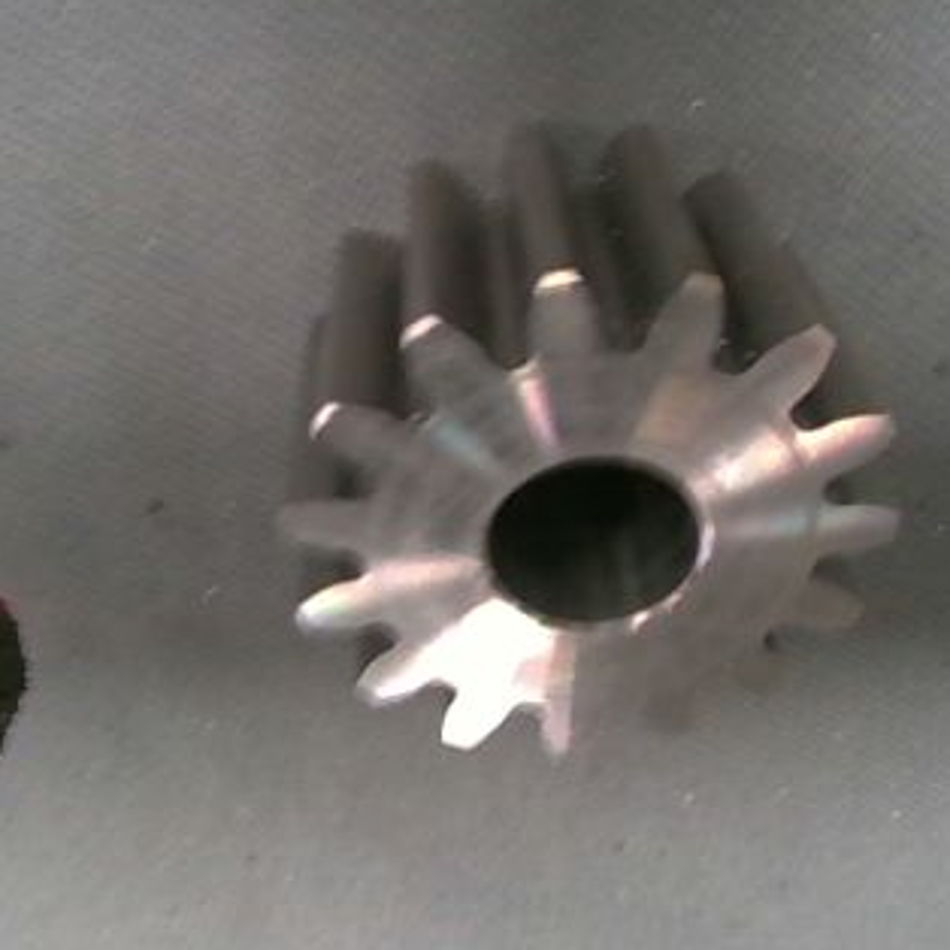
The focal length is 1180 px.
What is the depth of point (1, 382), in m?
0.098
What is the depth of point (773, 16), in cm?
8.6
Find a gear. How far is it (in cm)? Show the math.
Location: (594, 515)
Edges: (437, 168), (671, 693)
Size in the image = sqrt((671 - 437)^2 + (693 - 168)^2) = 575 px
Physical size: about 4.3 cm
Distance from the camera = focal length * physical size / size in the image = 1180 * 4.3 / 575 = 8.8 cm
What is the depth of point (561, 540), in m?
0.085
